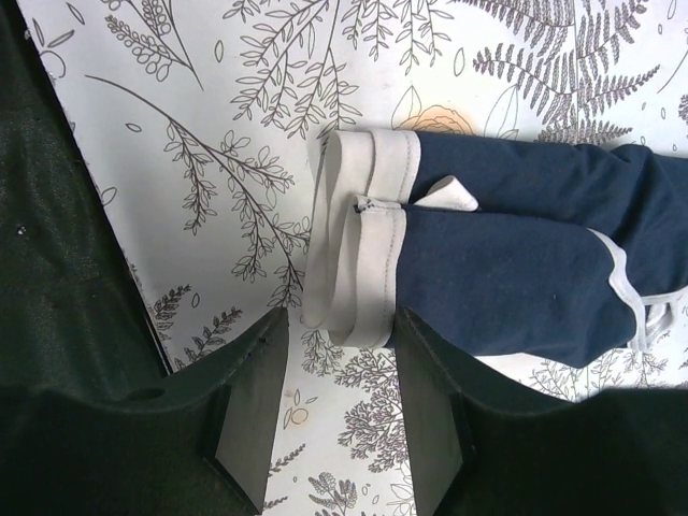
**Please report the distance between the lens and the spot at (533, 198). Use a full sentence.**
From where the picture was taken, the spot at (533, 198) is about 169 millimeters away.

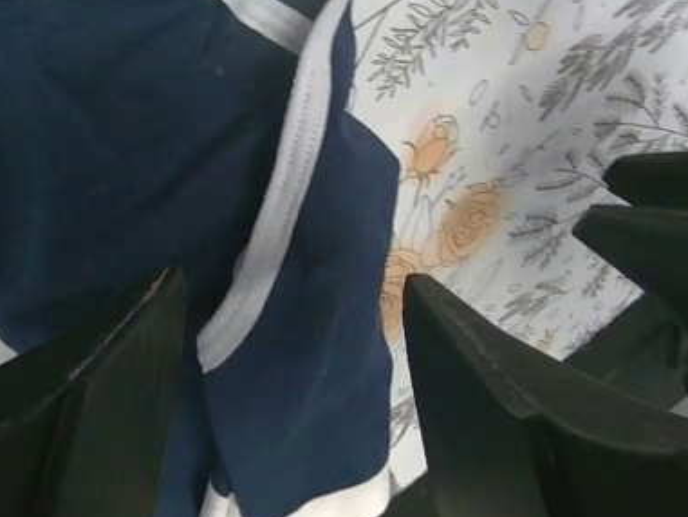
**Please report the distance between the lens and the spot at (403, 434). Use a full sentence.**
From where the picture was taken, the spot at (403, 434) is about 286 millimeters away.

